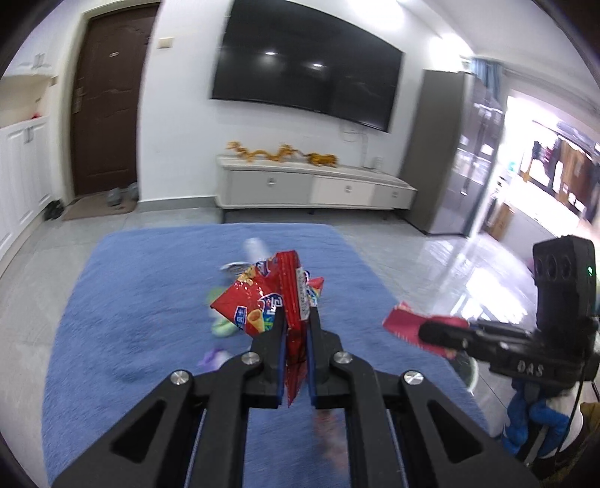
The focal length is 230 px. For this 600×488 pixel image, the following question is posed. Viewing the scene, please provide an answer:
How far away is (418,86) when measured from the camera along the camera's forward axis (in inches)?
64.80

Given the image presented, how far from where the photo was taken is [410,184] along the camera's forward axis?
6.865 feet

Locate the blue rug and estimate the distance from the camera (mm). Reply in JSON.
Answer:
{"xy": [131, 300], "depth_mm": 275}

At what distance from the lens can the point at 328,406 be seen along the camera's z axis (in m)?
0.064

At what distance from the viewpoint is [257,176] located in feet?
4.469

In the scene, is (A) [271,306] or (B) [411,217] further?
(B) [411,217]

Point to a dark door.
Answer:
[109, 113]

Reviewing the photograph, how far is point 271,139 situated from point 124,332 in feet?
5.211

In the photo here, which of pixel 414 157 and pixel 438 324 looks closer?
pixel 438 324

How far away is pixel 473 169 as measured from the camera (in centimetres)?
175.4

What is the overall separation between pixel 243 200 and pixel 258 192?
4.32 inches

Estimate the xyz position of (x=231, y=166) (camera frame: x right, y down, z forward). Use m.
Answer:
(-0.381, -0.509, 1.257)

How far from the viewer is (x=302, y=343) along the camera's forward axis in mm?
101

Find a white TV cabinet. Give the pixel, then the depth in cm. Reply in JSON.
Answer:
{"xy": [311, 188], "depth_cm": 157.8}

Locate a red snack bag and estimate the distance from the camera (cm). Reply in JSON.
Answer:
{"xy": [259, 300], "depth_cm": 12.6}

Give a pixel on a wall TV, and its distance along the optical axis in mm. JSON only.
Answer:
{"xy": [308, 75], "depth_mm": 1267}

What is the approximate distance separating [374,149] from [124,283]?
2.161 metres

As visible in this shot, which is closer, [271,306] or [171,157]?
[271,306]

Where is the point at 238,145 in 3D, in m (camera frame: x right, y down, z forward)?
(-0.371, -0.691, 1.332)

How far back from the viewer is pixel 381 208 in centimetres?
197.4

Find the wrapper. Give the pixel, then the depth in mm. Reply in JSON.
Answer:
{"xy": [407, 325], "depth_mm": 153}

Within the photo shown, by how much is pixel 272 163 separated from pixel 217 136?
43.2 cm

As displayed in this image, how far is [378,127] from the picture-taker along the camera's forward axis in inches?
67.50
